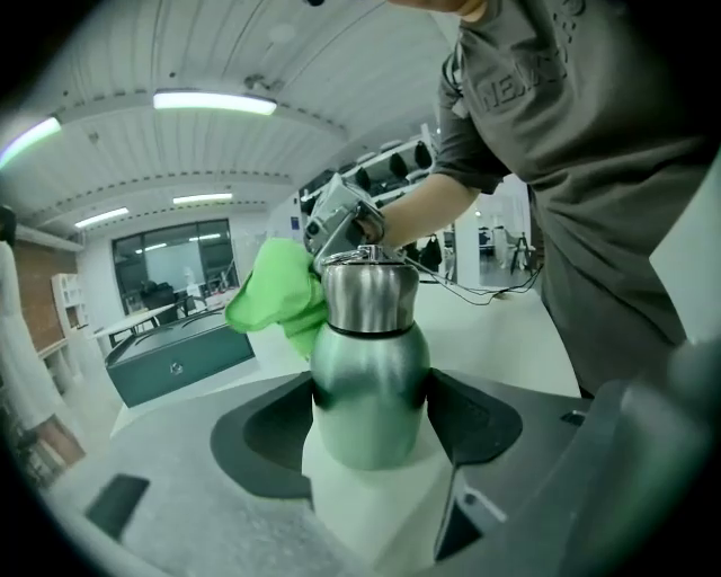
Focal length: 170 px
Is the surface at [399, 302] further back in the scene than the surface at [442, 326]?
No
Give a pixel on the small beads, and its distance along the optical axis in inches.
Can't see any small beads
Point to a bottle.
[371, 361]
